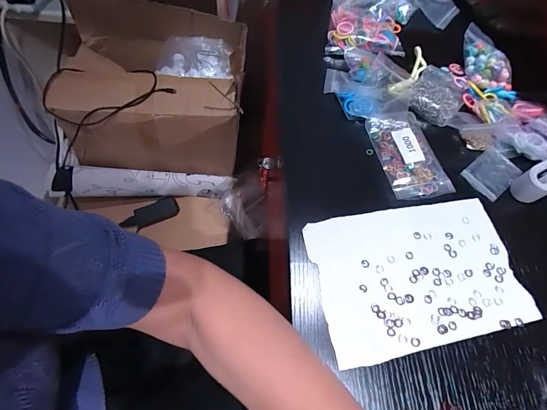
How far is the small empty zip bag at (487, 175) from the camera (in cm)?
38.4
